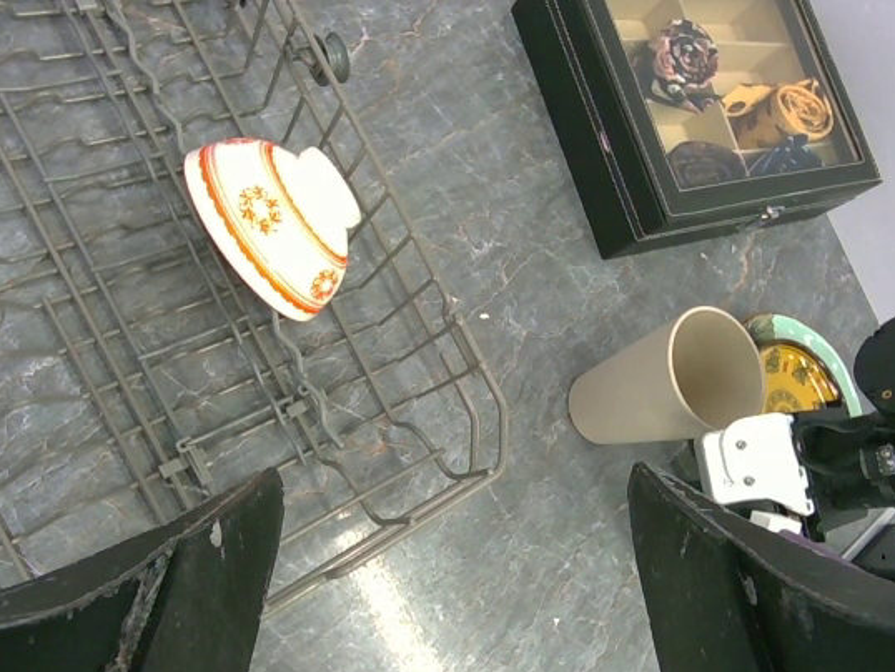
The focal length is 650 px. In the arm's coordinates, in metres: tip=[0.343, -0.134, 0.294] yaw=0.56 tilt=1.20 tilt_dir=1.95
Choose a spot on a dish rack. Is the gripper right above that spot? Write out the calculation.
Dish rack: pixel (110, 381)
Spot straight below the gripper: (267, 547)
Gap right in the picture ~ -0.098 m
Gap up in the picture ~ 0.092 m
Picture right, in the arm's axes = (cos(yaw), sin(yaw)) = (cos(0.56), sin(0.56)) = (0.847, 0.531)
Picture up, in the arm's axes = (-sin(yaw), cos(yaw)) = (-0.531, 0.847)
Move = gap right * picture right + gap up * picture up = -0.098 * (0.847, 0.531) + 0.092 * (-0.531, 0.847) = (-0.132, 0.026) m
Goal = tip + move = (0.343, -0.134) + (-0.132, 0.026) = (0.211, -0.108) m
Distance to move = sqrt((-0.132)**2 + 0.026**2) = 0.135 m
Lined up (within 0.02 m)? 0.135 >= 0.02, so no
